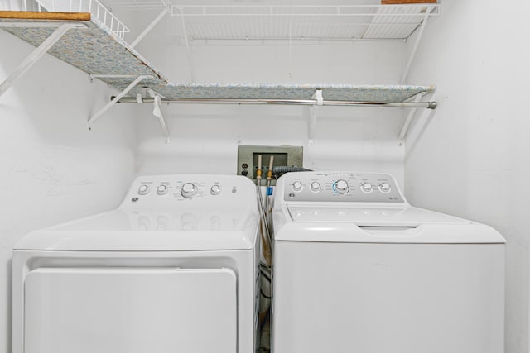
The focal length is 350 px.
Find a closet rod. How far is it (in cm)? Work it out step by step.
Pixel: (277, 101)
Edges: (111, 98), (436, 103)
Apparent size = √((436 - 111)² + (103 - 98)²) = 325 px
Physical size ≈ 159.2 cm
Depth = focal length × physical size / apparent size = 350 × 159.2 / 325 = 171.4 cm
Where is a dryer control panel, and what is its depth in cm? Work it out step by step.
Pixel: (190, 191)
Edges: (127, 193), (253, 191)
Apparent size = √((253 - 127)² + (193 - 191)²) = 126 px
Physical size ≈ 60.1 cm
Depth = focal length × physical size / apparent size = 350 × 60.1 / 126 = 166.9 cm
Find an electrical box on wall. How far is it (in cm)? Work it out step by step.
Pixel: (266, 155)
Edges: (238, 163), (302, 154)
Apparent size = √((302 - 238)² + (163 - 154)²) = 65 px
Physical size ≈ 36.8 cm
Depth = focal length × physical size / apparent size = 350 × 36.8 / 65 = 198.2 cm
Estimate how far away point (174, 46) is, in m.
1.998
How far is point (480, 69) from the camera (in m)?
1.357
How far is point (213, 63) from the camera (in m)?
1.997
